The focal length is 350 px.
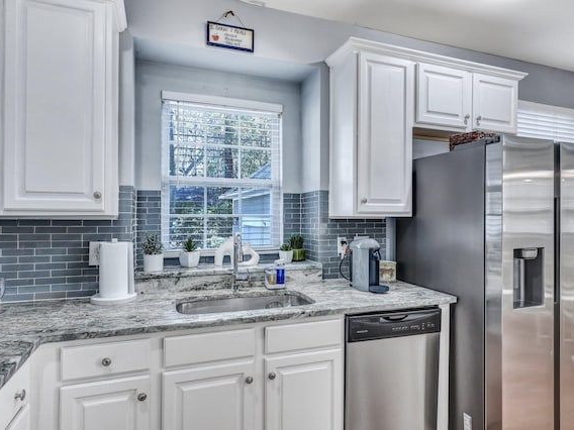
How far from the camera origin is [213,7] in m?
2.13

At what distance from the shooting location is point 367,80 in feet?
7.12

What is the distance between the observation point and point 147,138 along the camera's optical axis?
227 centimetres

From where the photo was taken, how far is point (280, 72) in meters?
2.45

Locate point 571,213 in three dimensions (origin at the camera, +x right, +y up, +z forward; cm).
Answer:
(154, 1, 191)

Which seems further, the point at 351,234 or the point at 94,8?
the point at 351,234

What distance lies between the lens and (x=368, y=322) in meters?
1.77

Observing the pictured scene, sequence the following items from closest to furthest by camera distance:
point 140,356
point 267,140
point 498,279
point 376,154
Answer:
1. point 140,356
2. point 498,279
3. point 376,154
4. point 267,140

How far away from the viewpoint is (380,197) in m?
2.21

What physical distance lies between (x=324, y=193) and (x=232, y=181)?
672 mm

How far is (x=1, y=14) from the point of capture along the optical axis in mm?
1485

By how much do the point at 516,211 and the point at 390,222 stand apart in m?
0.91

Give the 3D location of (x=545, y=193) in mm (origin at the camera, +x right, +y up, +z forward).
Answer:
(1349, 114, 1838)

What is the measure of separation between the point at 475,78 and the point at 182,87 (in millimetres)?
2044

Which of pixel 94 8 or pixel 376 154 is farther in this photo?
pixel 376 154

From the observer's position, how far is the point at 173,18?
2048mm

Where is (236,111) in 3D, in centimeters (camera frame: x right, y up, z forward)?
(-37, 75, 250)

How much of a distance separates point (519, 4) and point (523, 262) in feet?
5.54

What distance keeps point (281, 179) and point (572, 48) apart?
263cm

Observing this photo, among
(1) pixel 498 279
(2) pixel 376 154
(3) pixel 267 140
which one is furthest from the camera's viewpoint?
(3) pixel 267 140

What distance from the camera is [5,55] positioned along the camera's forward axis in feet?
4.88

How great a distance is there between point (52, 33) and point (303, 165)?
1.67 m

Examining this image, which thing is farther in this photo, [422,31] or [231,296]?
[422,31]
